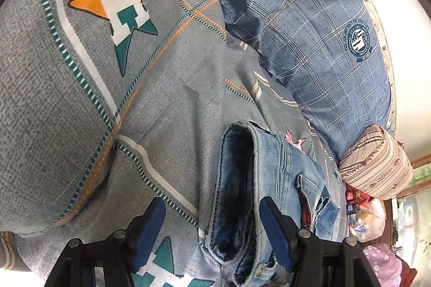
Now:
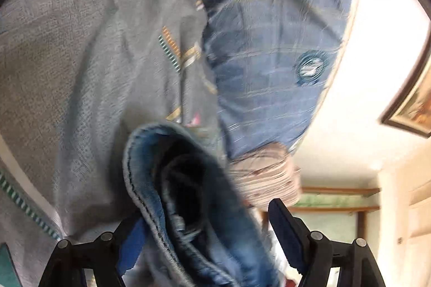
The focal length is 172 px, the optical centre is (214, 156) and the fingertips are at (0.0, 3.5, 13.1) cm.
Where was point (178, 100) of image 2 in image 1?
[265, 125]
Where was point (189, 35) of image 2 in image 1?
[250, 72]
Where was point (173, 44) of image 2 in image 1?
[242, 88]
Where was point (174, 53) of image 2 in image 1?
[245, 93]
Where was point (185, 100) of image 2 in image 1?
[269, 124]
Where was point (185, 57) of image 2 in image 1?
[254, 91]
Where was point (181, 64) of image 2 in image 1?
[254, 99]
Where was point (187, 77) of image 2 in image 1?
[262, 107]
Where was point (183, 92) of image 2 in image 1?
[265, 119]
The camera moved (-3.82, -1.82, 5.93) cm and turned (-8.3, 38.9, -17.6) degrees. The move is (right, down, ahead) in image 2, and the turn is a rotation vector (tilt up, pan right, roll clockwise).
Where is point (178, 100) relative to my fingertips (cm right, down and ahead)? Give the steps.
Same point in image 1: (265, 125)
Lens distortion: too large to triangulate
Estimated depth ≈ 19.0 cm
Right of the camera ≈ -4.3 cm
Down from the camera ≈ -6.6 cm
From the fingertips = (right, down, depth) - fingertips = (-4.3, -6.6, 19.0) - (0.0, 3.5, 13.1) = (-4.3, -10.1, 5.9) cm
Between the fingers? no
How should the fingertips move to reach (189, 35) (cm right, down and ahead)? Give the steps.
Same point in image 1: (250, 72)
Lens distortion: too large to triangulate
Estimated depth ≈ 18.2 cm
Right of the camera ≈ -3.3 cm
Down from the camera ≈ -15.9 cm
From the fingertips = (right, down, depth) - fingertips = (-3.3, -15.9, 18.2) - (0.0, 3.5, 13.1) = (-3.3, -19.4, 5.1) cm
Between the fingers? no
